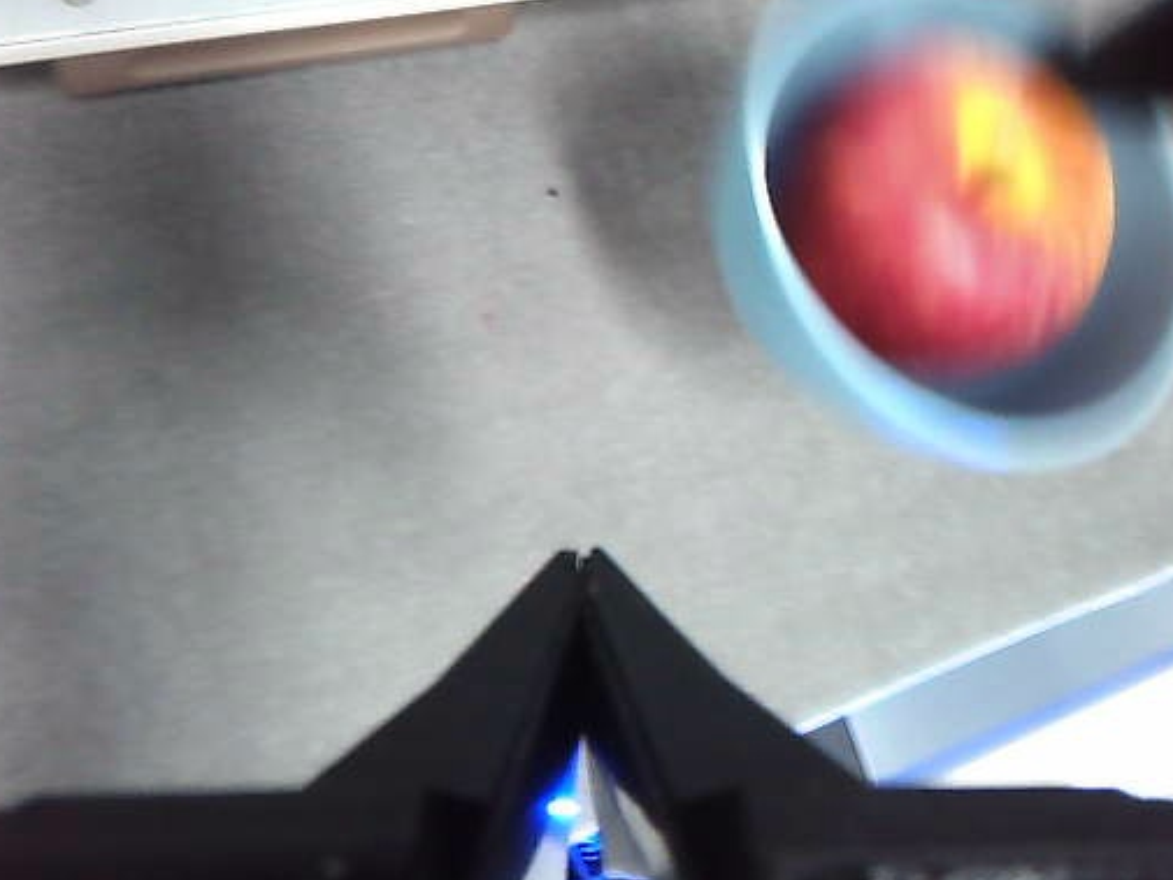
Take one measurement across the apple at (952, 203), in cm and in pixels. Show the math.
True span ≈ 8.9 cm
Edges: (869, 65), (1040, 349)
Apparent span = √((1040 - 869)² + (349 - 65)²) = 332 px
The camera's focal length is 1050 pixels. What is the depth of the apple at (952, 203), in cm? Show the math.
Depth = focal length · true span / apparent span = 1050 · 8.9 / 332 = 28.1 cm
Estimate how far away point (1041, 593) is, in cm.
35.8
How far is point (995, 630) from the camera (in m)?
0.349
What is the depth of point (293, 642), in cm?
28.5
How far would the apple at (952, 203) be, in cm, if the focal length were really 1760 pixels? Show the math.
Depth = focal length · true span / apparent span = 1760 · 8.9 / 332 = 47.2 cm
